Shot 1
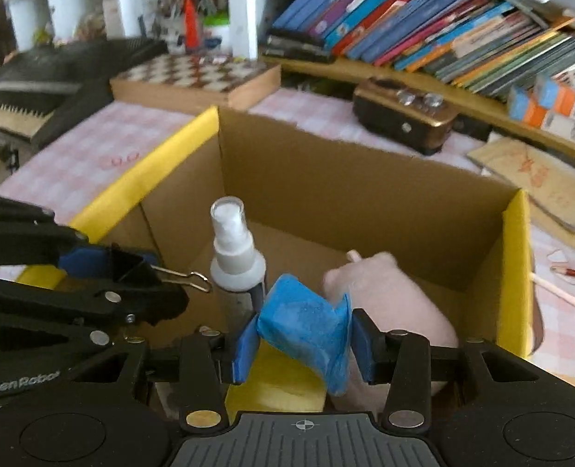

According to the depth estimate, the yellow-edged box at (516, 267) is 6 inches from the camera.
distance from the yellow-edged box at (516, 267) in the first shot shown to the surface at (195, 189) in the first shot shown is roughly 9 inches
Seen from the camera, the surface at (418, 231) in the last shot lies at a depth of 10 inches.
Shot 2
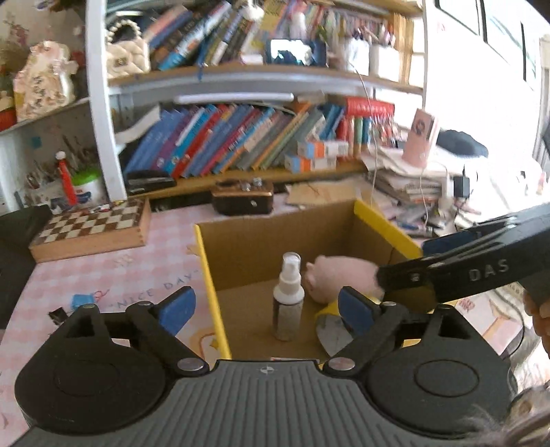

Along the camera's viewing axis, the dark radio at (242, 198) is 21 inches out.
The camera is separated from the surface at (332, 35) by 20 inches.
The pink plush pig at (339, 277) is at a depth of 12 inches.
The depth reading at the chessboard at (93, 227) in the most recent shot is 17 inches.
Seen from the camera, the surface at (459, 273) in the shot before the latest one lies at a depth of 10 inches.
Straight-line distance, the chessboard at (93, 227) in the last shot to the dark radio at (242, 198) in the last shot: 13 inches.
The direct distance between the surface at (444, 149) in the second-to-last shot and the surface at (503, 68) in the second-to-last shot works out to 8 inches.
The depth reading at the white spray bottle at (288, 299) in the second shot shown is 10 inches.
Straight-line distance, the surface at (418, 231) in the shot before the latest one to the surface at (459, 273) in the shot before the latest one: 2 inches.
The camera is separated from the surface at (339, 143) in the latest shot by 27 inches.
